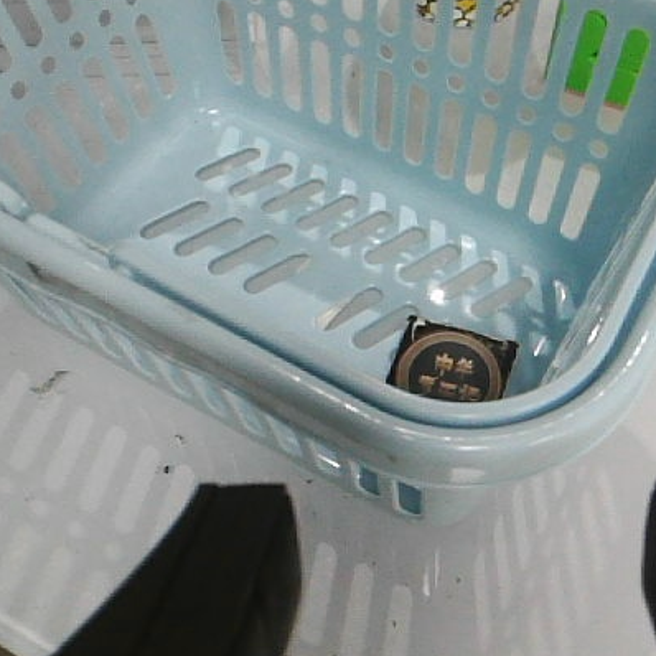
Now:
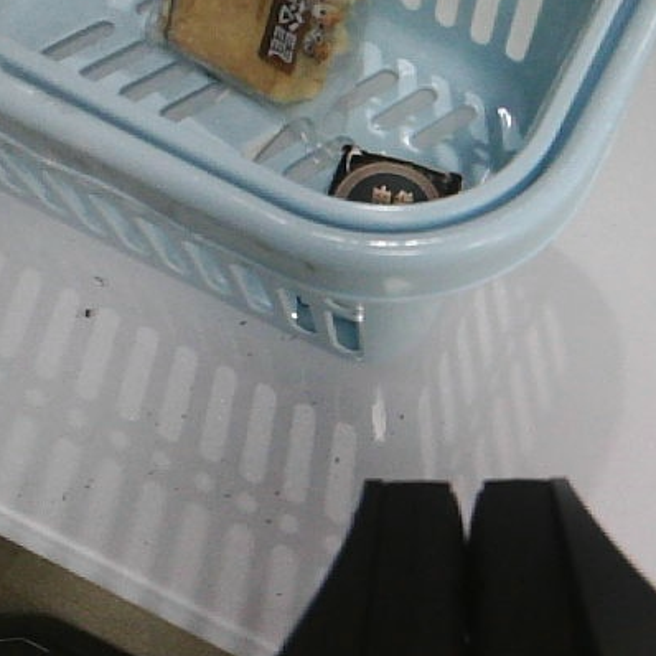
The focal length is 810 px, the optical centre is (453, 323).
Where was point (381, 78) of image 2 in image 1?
[445, 251]
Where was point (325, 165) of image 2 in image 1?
[391, 331]
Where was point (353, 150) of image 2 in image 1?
[418, 321]
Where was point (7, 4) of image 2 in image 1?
[116, 186]
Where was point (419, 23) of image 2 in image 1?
[482, 205]
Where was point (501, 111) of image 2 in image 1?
[556, 283]
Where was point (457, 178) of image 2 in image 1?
[514, 346]
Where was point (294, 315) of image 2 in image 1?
[358, 477]
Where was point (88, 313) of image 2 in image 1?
[166, 470]
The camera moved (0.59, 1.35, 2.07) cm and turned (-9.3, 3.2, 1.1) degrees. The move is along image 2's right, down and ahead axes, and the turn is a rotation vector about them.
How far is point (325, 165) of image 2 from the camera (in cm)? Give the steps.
Same point in image 1: (391, 331)
Lens distortion: small
With the camera's turn undone = (391, 331) rotated by (9.3, -3.2, -1.1) degrees = (343, 200)
Disparity in y = 200 - 165 = 35 px
Pixels from centre = 200 - 323 = -123 px
Depth = (focal length * move down - pixels from centre * move ahead) / disparity = (810 * 1.35 - (-123) * 2.07) / 35 = (1093.5 - (-254.61)) / 35 = 1348.11 / 35 = 38.5 cm
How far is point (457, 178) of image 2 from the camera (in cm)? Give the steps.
Same point in image 1: (514, 346)
Lens distortion: small
With the camera's turn undone = (514, 346) rotated by (9.3, -3.2, -1.1) degrees = (468, 213)
Disparity in y = 213 - 178 = 35 px
Pixels from centre = 213 - 323 = -110 px
Depth = (focal length * move down - pixels from centre * move ahead) / disparity = (810 * 1.35 - (-110) * 2.07) / 35 = (1093.5 - (-227.7)) / 35 = 1321.2 / 35 = 37.7 cm
